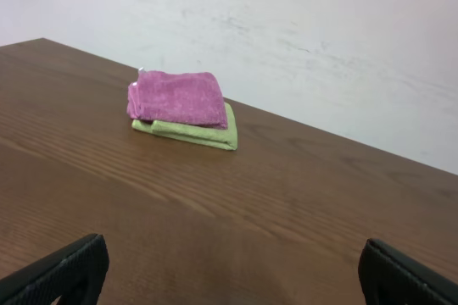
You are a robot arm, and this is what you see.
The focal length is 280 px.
[request] what's the forward distance to the purple cloth at <170, 97> from the fingertips along the gripper's pointing direction
[reply] 363mm
[request] Still short of the green towel at <217, 138> after the jaws advance 800mm straight ahead? Return a boolean.
[reply] false
[request] Sideways move to line up with the purple cloth at <170, 97>, please.
[reply] left: 97mm
[request] Side of the green towel at <217, 138> with respect to the end effector: left or right?
[reply] left
